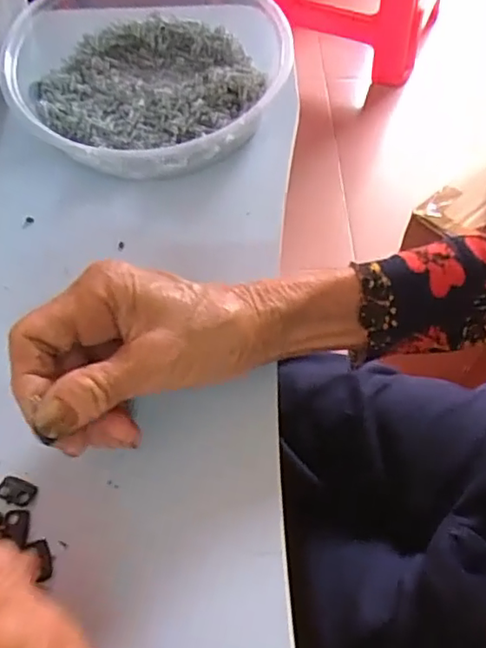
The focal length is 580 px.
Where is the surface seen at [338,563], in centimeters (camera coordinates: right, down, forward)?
(6.9, 17.1, 41.3)

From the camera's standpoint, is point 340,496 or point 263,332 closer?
point 263,332

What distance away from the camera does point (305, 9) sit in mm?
1454

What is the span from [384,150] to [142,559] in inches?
58.69

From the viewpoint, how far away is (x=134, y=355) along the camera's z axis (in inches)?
9.80

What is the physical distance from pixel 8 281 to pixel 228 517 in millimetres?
193

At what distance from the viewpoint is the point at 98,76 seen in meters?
0.419

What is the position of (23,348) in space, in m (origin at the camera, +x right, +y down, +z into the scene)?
(-0.094, 0.010, 0.252)

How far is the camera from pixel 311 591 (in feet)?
1.313

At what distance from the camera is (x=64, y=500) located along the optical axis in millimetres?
285

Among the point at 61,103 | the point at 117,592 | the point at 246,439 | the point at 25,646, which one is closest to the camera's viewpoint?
the point at 25,646

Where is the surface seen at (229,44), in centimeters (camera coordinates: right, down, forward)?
(-1.0, -20.5, 43.2)

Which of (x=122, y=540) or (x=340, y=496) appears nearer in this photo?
(x=122, y=540)

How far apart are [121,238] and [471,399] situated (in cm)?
28.4

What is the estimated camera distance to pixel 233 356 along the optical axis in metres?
0.270

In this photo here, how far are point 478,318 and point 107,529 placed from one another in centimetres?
21.5

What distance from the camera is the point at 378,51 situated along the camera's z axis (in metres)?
1.488

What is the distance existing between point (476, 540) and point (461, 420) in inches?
3.46

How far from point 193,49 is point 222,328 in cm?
27.0

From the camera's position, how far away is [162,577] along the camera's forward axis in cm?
26.3

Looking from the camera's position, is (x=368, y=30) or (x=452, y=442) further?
(x=368, y=30)

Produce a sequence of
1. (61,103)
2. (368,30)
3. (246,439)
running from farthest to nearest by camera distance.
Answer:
(368,30) → (61,103) → (246,439)

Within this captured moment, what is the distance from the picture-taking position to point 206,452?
29.4cm
